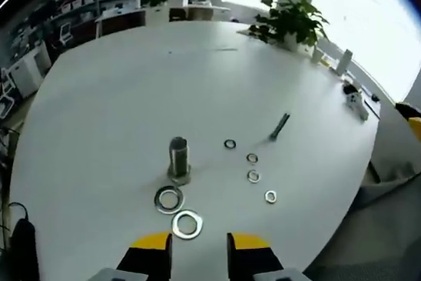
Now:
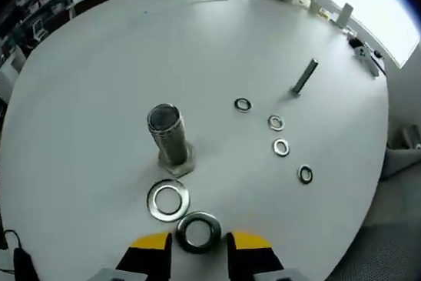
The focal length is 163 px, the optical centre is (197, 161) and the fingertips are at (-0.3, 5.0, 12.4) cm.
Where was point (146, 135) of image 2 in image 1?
[160, 152]
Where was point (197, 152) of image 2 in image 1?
[192, 171]
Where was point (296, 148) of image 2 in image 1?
[265, 178]
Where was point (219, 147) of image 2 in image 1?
[208, 170]
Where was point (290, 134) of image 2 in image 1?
[263, 168]
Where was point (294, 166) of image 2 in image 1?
[263, 191]
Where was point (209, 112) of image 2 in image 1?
[205, 146]
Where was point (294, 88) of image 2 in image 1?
[272, 134]
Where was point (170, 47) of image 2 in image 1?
[184, 89]
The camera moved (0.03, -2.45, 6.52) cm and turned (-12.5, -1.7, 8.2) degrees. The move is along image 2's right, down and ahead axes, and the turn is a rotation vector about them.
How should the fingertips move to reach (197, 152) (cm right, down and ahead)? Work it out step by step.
Match in image 1: (192, 171)
Lens distortion: small
With the camera's turn undone = (192, 171) rotated by (12.5, 1.7, -8.2) degrees = (196, 136)
Disparity in y = 136 - 152 = -16 px
Pixels from centre = 136 - 161 = -25 px
Depth = (focal length * move down - pixels from centre * move ahead) / disparity = (163 * (-2.45) - (-25) * 6.52) / (-16) = (-399.35 - (-163)) / (-16) = -236.35 / (-16) = 14.8 cm
Right of the camera = (x - centre x) * depth / focal length = (197 - 197) * 14.8 / 163 = 0.0 cm
Down from the camera = (y - centre y) * depth / focal length = (152 - 161) * 14.8 / 163 = -0.8 cm
From the fingertips = (right, down, depth) - fingertips = (0.0, -0.8, 14.8) - (-0.3, 5.0, 12.4) = (0.3, -5.8, 2.4) cm
If I closed now, would that point be between the fingertips? no
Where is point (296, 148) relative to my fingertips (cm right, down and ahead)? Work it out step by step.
Match in image 1: (265, 178)
Lens distortion: too large to triangulate
Depth ≈ 14.7 cm
Right of the camera ≈ 10.3 cm
Down from the camera ≈ -1.3 cm
From the fingertips = (right, down, depth) - fingertips = (10.3, -1.3, 14.7) - (-0.3, 5.0, 12.4) = (10.6, -6.3, 2.3) cm
If I closed now, would that point be between the fingertips? no
